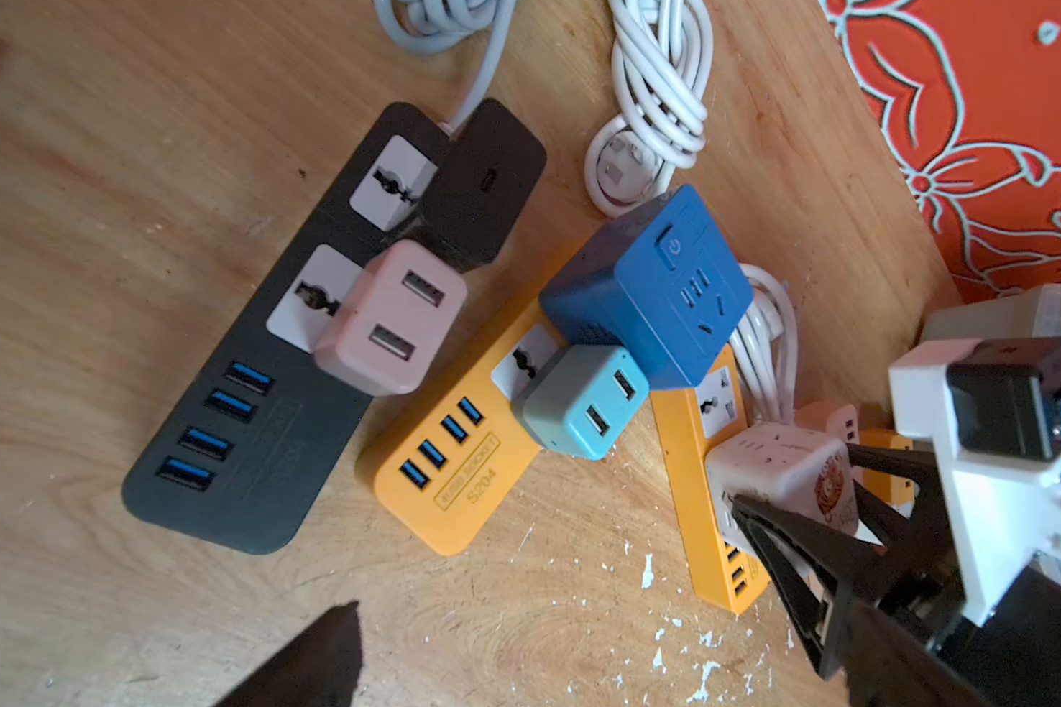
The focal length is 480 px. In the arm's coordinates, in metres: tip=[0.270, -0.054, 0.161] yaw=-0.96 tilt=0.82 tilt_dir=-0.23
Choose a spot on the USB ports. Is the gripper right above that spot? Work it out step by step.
USB ports: at (739, 571)
Going straight down, the gripper lands at: (406, 506)
Gap right in the picture ~ 0.192 m
Gap up in the picture ~ -0.065 m
Picture right, in the arm's axes = (cos(yaw), sin(yaw)) = (cos(-0.96), sin(-0.96)) = (0.574, -0.819)
Picture up, in the arm's axes = (-sin(yaw), cos(yaw)) = (0.819, 0.574)
Move = gap right * picture right + gap up * picture up = 0.192 * (0.574, -0.819) + (-0.065) * (0.819, 0.574) = (0.057, -0.195) m
New position = tip + move = (0.270, -0.054) + (0.057, -0.195) = (0.327, -0.249) m
Length of the move = sqrt(0.057**2 + (-0.195)**2) = 0.203 m
Lined up (within 0.02 m)? 0.203 >= 0.02, so no
